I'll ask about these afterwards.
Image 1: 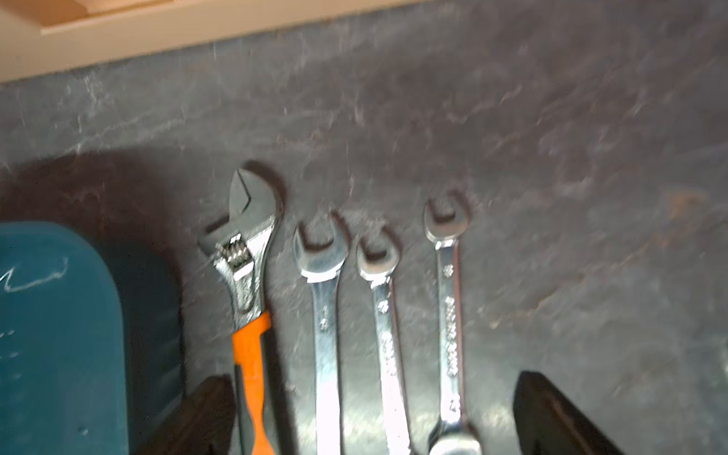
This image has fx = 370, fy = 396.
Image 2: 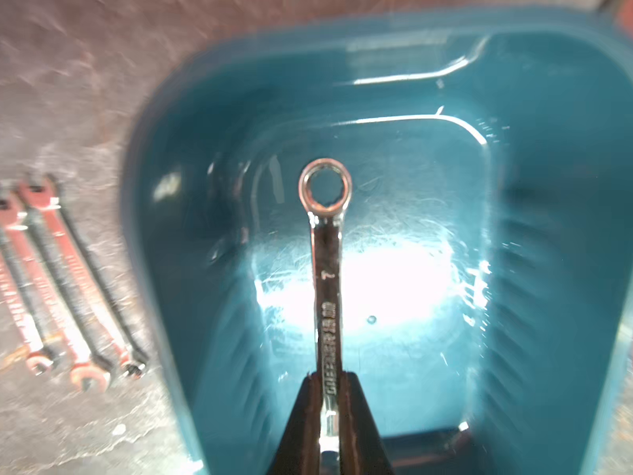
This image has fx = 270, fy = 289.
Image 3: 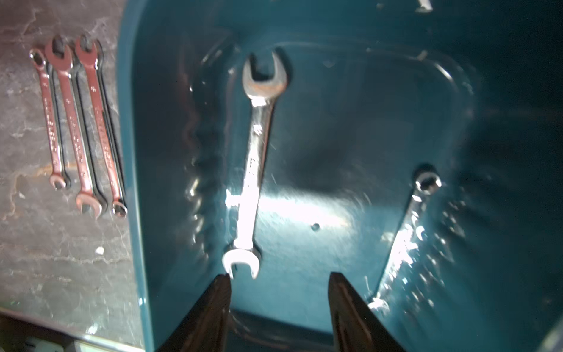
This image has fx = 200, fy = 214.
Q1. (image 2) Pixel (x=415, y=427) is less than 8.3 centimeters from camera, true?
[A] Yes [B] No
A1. [B] No

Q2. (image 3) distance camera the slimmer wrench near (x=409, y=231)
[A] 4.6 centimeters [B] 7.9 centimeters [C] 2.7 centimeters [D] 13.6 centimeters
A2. [D] 13.6 centimeters

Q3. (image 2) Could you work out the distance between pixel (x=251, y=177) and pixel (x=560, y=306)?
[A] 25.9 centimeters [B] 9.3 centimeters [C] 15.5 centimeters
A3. [C] 15.5 centimeters

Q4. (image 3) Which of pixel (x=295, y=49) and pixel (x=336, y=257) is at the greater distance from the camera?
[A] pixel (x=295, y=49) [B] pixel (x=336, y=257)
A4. [B] pixel (x=336, y=257)

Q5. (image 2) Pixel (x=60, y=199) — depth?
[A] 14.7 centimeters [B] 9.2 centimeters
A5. [A] 14.7 centimeters

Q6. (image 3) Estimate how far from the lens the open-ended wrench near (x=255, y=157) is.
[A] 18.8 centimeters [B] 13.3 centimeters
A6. [B] 13.3 centimeters

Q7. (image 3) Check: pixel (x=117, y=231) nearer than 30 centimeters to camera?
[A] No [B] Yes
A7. [B] Yes

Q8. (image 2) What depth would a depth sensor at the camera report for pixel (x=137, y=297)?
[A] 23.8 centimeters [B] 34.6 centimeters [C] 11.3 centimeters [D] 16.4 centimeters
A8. [D] 16.4 centimeters

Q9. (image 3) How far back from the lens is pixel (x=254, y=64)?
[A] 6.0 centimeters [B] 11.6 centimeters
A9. [B] 11.6 centimeters

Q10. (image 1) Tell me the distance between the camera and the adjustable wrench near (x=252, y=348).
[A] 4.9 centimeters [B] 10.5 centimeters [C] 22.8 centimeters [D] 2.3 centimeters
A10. [C] 22.8 centimeters

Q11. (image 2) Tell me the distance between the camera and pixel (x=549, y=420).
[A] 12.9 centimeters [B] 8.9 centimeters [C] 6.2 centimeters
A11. [A] 12.9 centimeters

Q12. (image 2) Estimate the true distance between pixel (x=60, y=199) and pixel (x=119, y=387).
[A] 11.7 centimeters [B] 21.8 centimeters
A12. [A] 11.7 centimeters

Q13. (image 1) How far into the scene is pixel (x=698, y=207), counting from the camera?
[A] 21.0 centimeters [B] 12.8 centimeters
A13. [A] 21.0 centimeters

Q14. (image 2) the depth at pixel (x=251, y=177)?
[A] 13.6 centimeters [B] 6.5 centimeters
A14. [A] 13.6 centimeters

